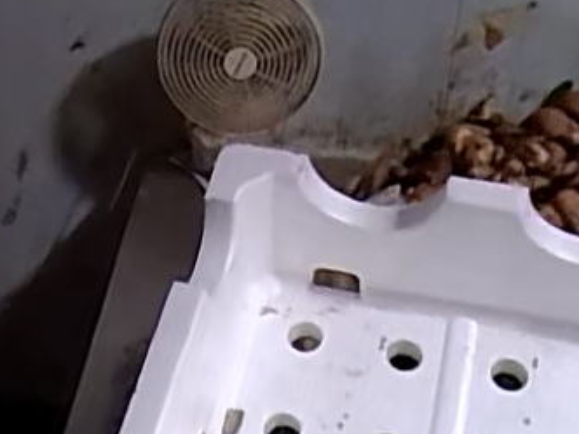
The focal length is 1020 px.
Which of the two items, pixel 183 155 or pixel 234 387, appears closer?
pixel 234 387

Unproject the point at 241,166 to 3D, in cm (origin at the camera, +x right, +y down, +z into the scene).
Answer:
(-3.7, -3.9, 77.4)

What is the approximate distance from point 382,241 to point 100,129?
695 millimetres

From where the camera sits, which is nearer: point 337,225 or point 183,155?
point 337,225

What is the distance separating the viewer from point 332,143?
60.62 inches

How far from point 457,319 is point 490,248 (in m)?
0.073

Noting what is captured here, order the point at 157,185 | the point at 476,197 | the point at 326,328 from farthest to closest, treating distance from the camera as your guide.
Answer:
the point at 157,185 → the point at 326,328 → the point at 476,197

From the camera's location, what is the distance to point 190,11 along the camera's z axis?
1251mm

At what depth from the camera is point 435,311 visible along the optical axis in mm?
847

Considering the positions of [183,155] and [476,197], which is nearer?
[476,197]

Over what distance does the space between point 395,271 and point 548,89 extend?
0.677 meters

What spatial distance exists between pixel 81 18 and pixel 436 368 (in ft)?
2.710

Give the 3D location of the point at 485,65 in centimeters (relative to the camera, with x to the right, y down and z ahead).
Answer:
(27.8, -21.6, 145.9)

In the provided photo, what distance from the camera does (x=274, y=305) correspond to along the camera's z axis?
33.69 inches

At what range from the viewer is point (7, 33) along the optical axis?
1.442m

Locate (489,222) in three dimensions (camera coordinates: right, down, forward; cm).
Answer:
(15.0, 0.4, 77.6)

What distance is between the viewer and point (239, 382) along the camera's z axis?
0.805 m

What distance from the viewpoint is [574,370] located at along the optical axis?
2.689 ft

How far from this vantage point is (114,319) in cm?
141.9

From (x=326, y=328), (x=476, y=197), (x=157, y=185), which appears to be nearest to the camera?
(x=476, y=197)

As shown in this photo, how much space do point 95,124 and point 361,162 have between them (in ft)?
1.244

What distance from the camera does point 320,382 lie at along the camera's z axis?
823 mm

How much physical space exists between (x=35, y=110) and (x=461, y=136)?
609mm
